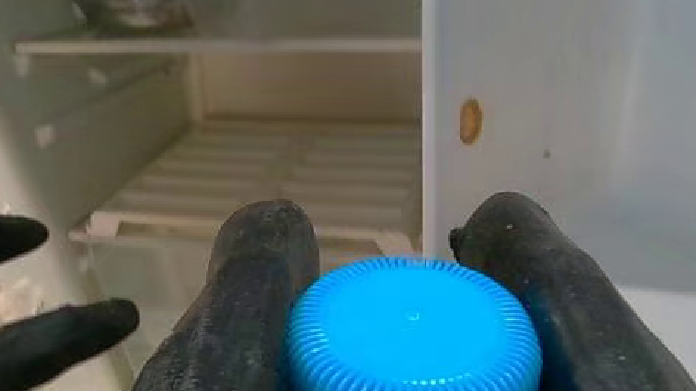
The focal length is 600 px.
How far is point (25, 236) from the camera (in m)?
0.328
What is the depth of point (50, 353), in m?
0.233
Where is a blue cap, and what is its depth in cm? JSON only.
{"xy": [415, 354], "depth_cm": 6.3}
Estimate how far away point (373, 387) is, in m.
0.060
